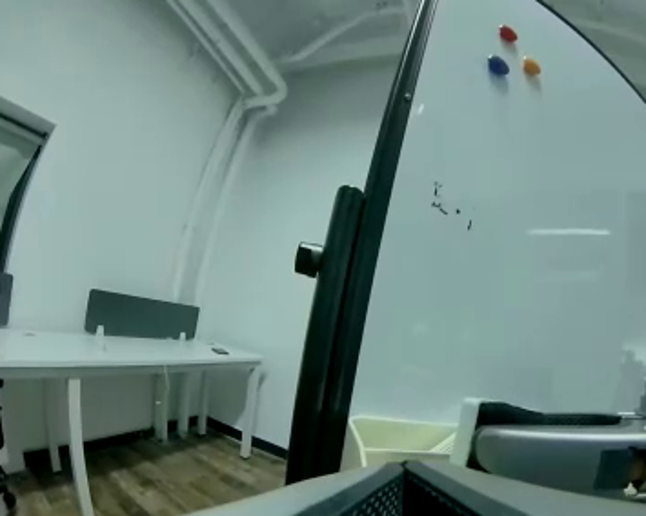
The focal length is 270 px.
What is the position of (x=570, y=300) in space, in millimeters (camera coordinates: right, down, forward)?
(264, 32, 221)

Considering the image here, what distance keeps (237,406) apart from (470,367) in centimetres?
210.2

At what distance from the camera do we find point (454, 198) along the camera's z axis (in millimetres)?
227

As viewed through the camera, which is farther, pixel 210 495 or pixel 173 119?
pixel 173 119

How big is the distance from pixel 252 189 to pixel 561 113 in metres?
2.258

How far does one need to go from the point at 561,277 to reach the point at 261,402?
2035 mm

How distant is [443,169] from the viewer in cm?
23.2

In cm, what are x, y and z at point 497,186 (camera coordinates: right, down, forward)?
(16.2, -7.8, 23.6)

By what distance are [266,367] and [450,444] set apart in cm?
190.0

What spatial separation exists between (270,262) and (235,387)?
95.9 cm

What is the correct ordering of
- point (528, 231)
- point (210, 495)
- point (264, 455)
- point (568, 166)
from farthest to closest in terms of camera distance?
1. point (264, 455)
2. point (210, 495)
3. point (568, 166)
4. point (528, 231)

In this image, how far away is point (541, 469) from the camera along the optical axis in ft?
0.240

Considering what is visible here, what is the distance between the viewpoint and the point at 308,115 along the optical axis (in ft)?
7.728

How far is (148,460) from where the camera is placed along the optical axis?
1.336 metres

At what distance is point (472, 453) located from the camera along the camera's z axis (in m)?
0.106

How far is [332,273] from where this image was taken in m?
0.193

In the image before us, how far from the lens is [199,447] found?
163.9cm

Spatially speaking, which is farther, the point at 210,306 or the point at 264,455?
the point at 210,306

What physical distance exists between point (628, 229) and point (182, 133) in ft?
8.138

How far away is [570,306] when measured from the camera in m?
0.220

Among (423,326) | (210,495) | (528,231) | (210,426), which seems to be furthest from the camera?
(210,426)

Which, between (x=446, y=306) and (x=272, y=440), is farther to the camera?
(x=272, y=440)

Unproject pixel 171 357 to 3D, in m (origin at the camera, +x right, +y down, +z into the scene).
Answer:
(-0.823, 0.478, 1.376)
